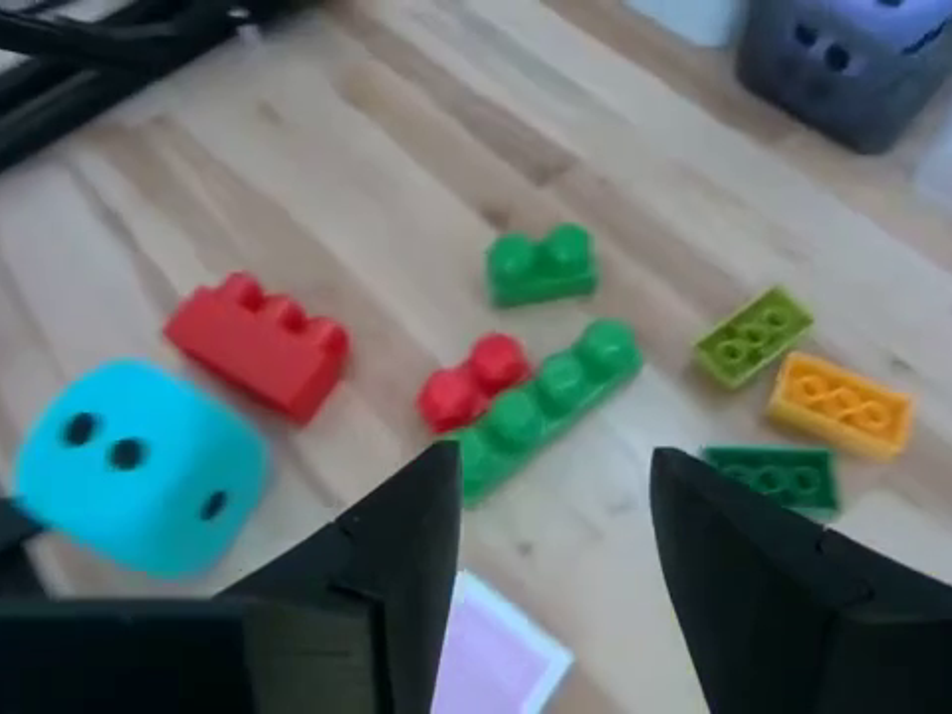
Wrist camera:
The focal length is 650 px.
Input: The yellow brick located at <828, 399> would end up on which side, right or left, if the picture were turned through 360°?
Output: Right
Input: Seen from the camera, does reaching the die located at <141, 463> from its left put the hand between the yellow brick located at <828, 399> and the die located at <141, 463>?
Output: No
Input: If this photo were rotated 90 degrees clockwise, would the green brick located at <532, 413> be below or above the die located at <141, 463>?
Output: Below
